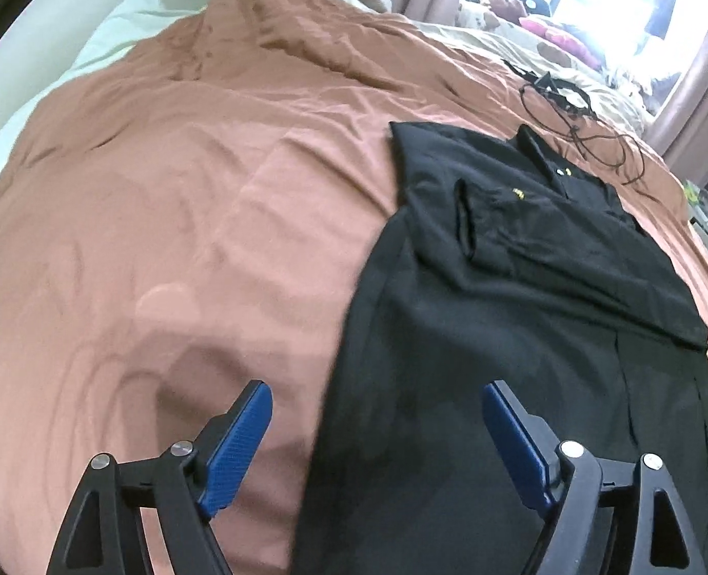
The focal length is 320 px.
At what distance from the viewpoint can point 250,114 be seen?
0.362m

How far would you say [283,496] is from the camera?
13.9 centimetres

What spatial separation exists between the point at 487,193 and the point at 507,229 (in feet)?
0.181

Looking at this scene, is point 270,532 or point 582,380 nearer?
point 270,532

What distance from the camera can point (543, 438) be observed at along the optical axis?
0.069 meters

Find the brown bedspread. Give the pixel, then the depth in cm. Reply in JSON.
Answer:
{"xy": [167, 209], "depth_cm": 25.1}

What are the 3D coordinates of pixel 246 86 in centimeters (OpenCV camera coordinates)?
(-18.1, -33.1, 42.4)

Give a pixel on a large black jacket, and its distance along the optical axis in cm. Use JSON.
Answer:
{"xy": [516, 311], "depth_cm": 22.9}

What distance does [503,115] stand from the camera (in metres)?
0.496

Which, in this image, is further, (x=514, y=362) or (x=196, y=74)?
(x=196, y=74)

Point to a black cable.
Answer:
(574, 135)

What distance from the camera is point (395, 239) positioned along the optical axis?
0.243 meters

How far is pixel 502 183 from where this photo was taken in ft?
1.157

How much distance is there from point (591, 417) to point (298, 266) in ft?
0.855

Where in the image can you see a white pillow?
(122,27)

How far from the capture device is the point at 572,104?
0.513 m

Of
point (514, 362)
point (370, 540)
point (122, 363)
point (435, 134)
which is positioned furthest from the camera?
point (435, 134)

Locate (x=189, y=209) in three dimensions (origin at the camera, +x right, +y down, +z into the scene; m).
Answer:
(-0.151, -0.072, 0.255)

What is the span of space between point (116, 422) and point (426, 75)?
26.15 inches

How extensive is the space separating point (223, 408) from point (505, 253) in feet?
0.840

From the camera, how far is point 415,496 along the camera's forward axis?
0.141 metres
